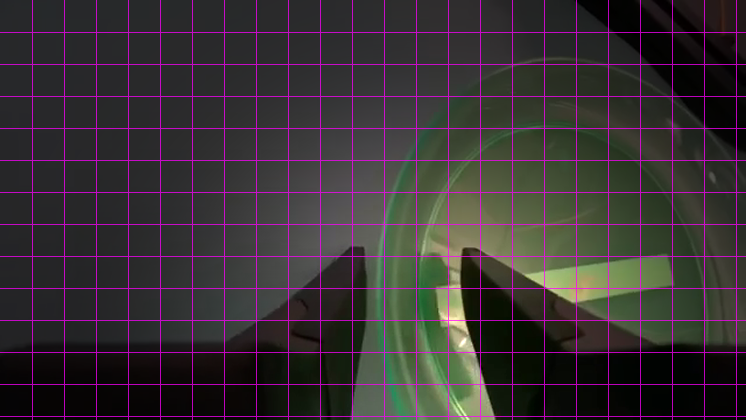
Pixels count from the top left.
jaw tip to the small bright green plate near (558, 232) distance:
6.4 cm
